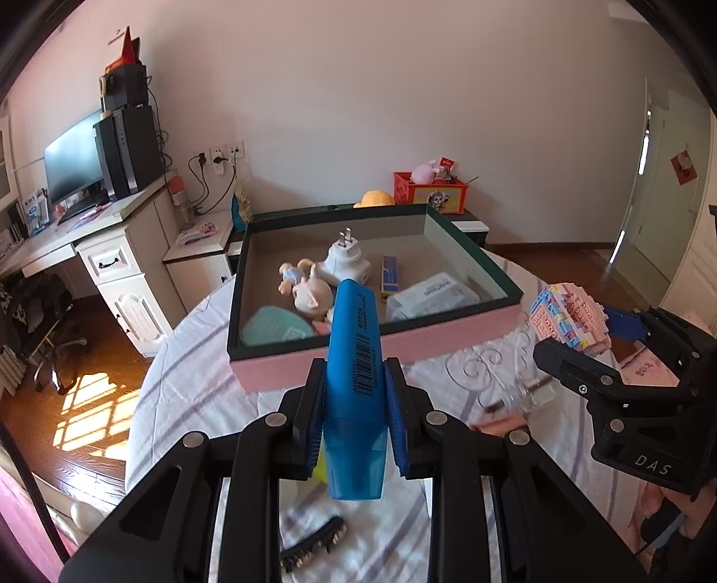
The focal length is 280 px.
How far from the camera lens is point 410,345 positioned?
0.770 feet

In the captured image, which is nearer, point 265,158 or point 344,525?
point 344,525

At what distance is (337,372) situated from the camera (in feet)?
0.333

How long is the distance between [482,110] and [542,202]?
0.865 m

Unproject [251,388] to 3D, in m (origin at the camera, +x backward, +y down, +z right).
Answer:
(-0.223, 0.082, -0.090)

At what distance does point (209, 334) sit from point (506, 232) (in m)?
1.955

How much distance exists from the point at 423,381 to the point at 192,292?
116.0 cm

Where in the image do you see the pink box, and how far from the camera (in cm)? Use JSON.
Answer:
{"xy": [403, 345], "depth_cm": 23.2}

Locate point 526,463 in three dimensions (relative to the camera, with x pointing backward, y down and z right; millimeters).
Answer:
(-51, 43, 45)

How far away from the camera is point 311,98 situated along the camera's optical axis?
3.325 ft

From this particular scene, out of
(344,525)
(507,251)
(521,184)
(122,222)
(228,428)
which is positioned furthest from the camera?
(507,251)

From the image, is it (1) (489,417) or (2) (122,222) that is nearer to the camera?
(1) (489,417)

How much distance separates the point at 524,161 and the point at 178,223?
2020 mm

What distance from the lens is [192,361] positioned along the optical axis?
0.246m

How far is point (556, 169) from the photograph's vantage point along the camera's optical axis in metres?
1.420

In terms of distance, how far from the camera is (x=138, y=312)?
0.905m

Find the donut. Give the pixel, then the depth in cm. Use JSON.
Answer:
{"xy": [567, 321], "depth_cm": 11.4}

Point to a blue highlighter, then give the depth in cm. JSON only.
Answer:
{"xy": [356, 381], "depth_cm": 10.0}

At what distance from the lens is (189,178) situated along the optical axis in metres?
1.092

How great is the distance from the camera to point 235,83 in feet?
2.890
